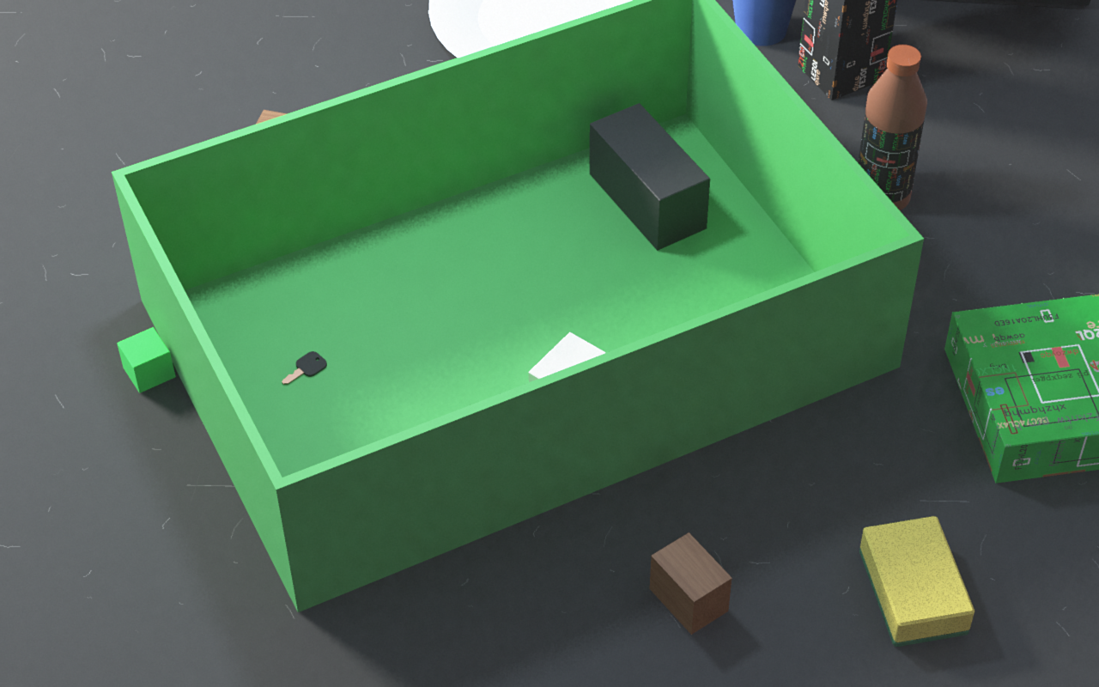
Q: I want to know how far the block near (146, 360) is from the camera. Answer in m. No need to be exact. Digits only.
A: 1.8
Q: Compute the norm of the vector from the box near (649, 176) to the sponge near (916, 581). Answer in m. No need to be exact. Digits only.
A: 0.5
Q: If you measured straight from the block near (146, 360) to the point at (842, 133) with a ruler, what would you get? Answer in m. No need to be exact. Digits only.
A: 0.7
